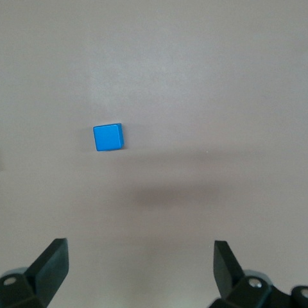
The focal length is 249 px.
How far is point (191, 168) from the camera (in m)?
0.56
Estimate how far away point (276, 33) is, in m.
0.51
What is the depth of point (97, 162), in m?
0.55
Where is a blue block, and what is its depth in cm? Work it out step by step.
Position in the image: (108, 137)
Opposite edges: (106, 124), (110, 150)
Apparent size = sqrt((110 - 106)^2 + (150 - 124)^2) = 26 px
Actual size: about 5.3 cm
Depth = focal length * actual size / apparent size = 249 * 5.3 / 26 = 50.8 cm
